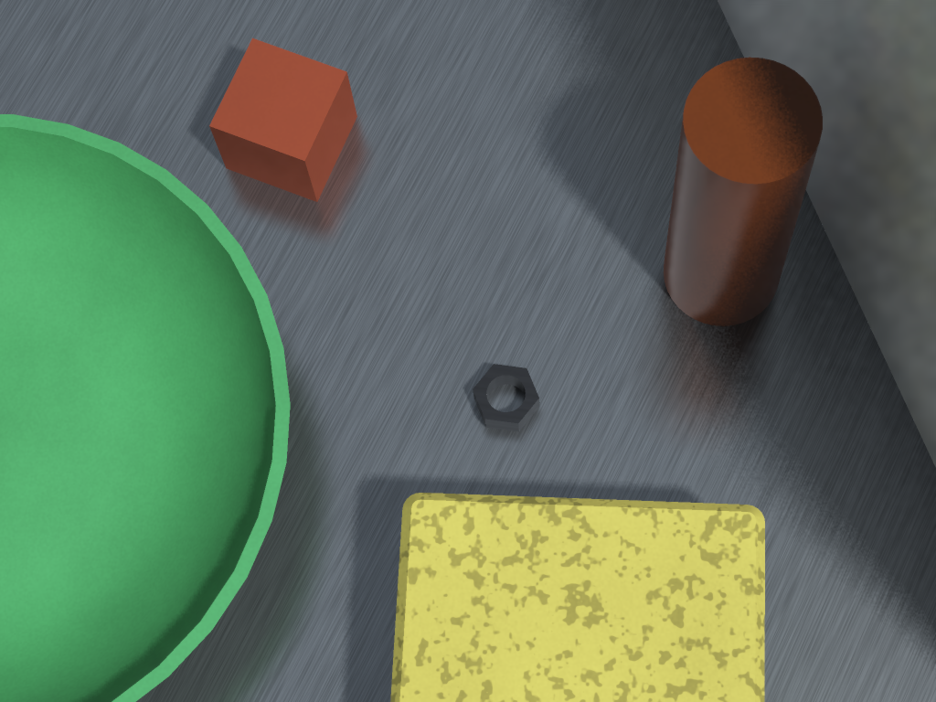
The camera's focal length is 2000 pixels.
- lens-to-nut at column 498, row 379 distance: 442 mm.
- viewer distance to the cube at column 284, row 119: 444 mm.
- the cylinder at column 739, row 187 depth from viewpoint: 375 mm.
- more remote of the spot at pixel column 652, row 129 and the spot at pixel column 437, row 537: The spot at pixel column 652, row 129.
